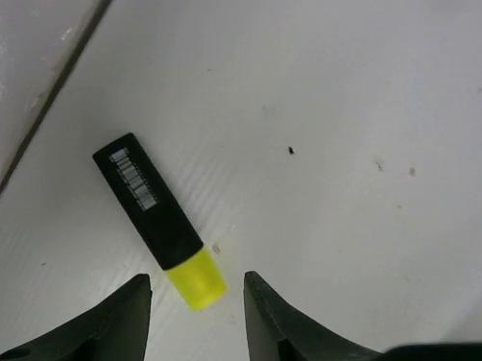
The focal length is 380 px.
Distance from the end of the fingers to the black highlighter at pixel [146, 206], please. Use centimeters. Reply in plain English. Around 6.5 cm to the black highlighter at pixel [146, 206].
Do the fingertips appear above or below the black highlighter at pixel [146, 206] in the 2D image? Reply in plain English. In the 2D image, the fingertips are below the black highlighter at pixel [146, 206].
